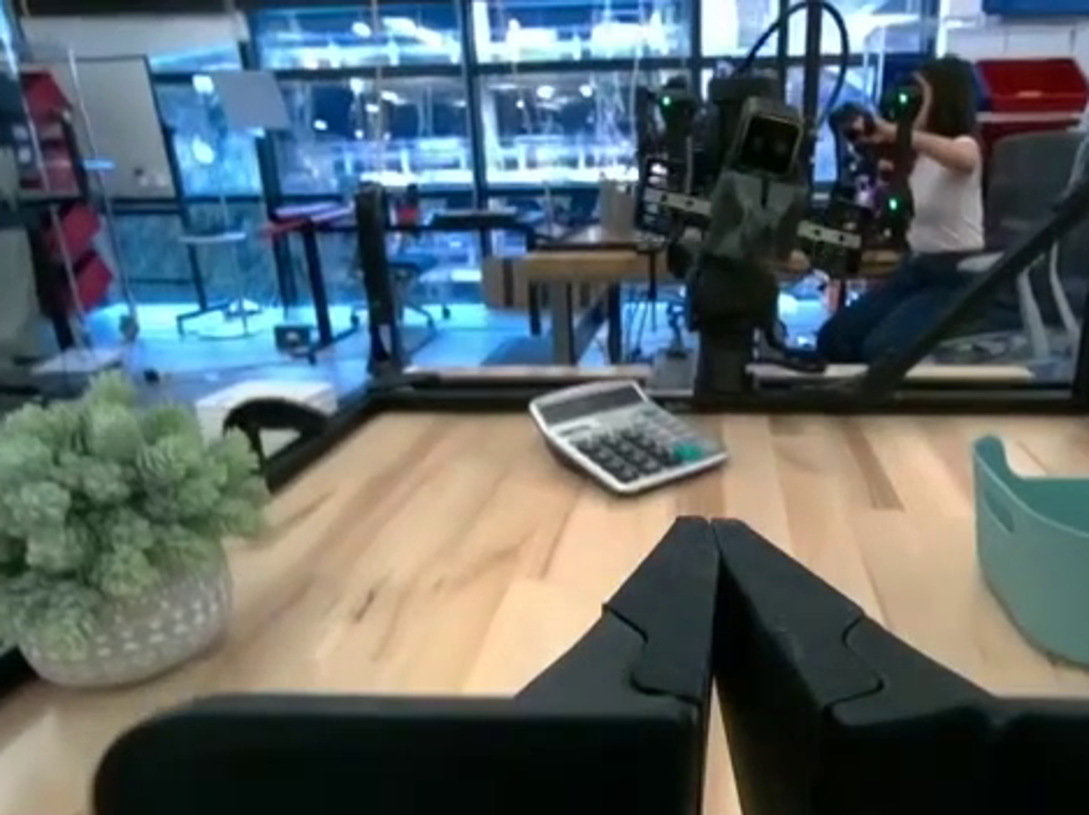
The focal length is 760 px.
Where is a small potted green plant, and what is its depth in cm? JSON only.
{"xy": [63, 525], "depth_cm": 32.5}
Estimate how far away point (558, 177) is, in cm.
423.5
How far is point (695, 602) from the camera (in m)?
0.077
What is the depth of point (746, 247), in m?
0.537
